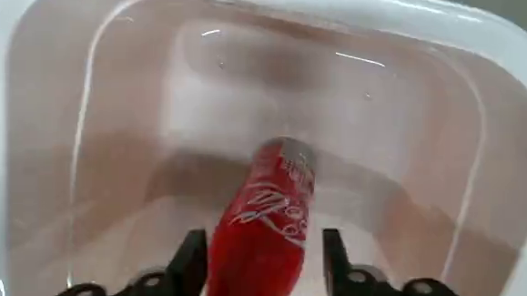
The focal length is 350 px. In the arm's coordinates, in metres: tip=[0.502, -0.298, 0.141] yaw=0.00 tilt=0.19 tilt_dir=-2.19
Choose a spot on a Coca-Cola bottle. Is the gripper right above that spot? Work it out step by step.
Coca-Cola bottle: pixel (262, 236)
Where the gripper would land: (273, 216)
Gap right in the picture ≈ -0.003 m
Gap up in the picture ≈ -0.003 m
Picture right, in the arm's axes = (cos(yaw), sin(yaw)) = (cos(0.00), sin(0.00)) = (1.000, 0.000)
Picture up, in the arm's axes = (-sin(yaw), cos(yaw)) = (0.000, 1.000)
Move = gap right * picture right + gap up * picture up = -0.003 * (1.000, 0.000) + (-0.003) * (0.000, 1.000) = (-0.003, -0.003) m
Goal = tip + move = (0.502, -0.298) + (-0.003, -0.003) = (0.499, -0.301) m
Length of the move = sqrt((-0.003)^2 + (-0.003)^2) = 0.004 m
Lined up (within 0.02 m)? 0.004 < 0.02, so yes
